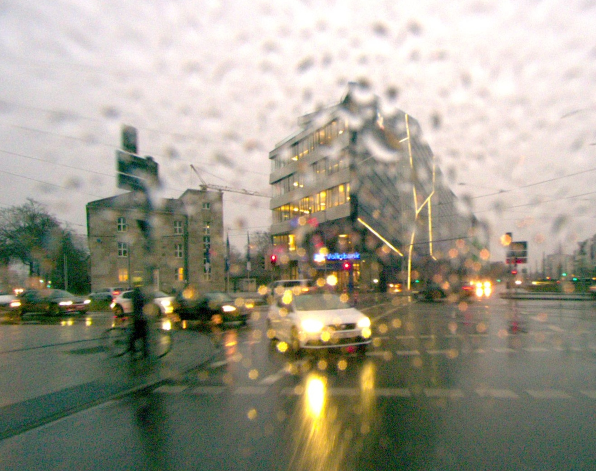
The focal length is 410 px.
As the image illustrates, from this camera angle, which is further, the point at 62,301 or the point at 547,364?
the point at 62,301

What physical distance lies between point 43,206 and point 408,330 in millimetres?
90748

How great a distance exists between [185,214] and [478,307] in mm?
53634

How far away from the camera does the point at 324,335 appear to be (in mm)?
8899

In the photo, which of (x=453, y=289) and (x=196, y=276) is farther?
(x=196, y=276)

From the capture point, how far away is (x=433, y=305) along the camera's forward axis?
949 inches

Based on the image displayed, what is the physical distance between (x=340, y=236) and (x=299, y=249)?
7209 millimetres

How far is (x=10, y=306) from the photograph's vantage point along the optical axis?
2570cm

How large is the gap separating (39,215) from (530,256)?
81.7 m

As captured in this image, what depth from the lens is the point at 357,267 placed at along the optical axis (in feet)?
181

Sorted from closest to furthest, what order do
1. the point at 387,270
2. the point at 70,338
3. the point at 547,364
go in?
the point at 547,364 < the point at 70,338 < the point at 387,270

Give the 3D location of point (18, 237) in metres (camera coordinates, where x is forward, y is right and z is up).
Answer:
(82.61, -46.26, -1.14)

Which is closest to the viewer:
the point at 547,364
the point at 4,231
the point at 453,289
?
the point at 547,364

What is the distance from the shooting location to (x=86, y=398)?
7.00m

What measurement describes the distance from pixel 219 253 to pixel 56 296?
38456mm

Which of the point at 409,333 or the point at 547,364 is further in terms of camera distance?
the point at 409,333

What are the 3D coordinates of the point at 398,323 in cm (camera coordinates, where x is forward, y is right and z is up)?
(1504, 391, -331)

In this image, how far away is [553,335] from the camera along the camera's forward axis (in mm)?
10363

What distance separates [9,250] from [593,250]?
282 ft

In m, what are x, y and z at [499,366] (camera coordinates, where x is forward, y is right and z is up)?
(7.16, 3.92, -2.50)

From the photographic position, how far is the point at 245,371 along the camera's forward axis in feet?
27.9

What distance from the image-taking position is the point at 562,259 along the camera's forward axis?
217ft

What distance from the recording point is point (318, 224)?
50366 mm
